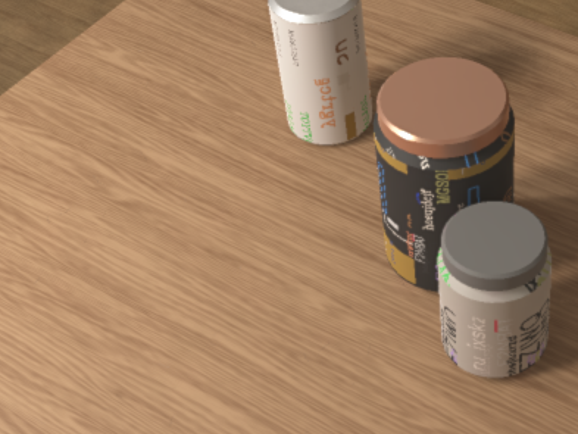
Where along the depth axis is the surface at x=90, y=0, counting from the camera? Measure in millimeters.
Answer:
2412
i need the depth for the surface at x=474, y=327
Measure in millimeters.
Answer:
750
Report the depth value at the surface at x=500, y=377. Measure in millimeters.
Answer:
779
Is the gap between the camera and the jar located at x=439, y=156 smaller than 1000 millimeters?
Answer:
yes
Give the 3D distance separating the surface at x=206, y=317 and the can located at x=321, y=53. Measure in millimeters.
Answer:
204
Where along the depth axis is the surface at x=305, y=130, counting from the camera? Measure in millimeters.
Answer:
951
distance from the surface at x=90, y=0 to the jar located at x=439, y=156? Measure in millimeters.
Answer:
1764
Determine the distance from the surface at x=500, y=377 to the surface at x=305, y=130. Measure in millimeters.
Answer:
269
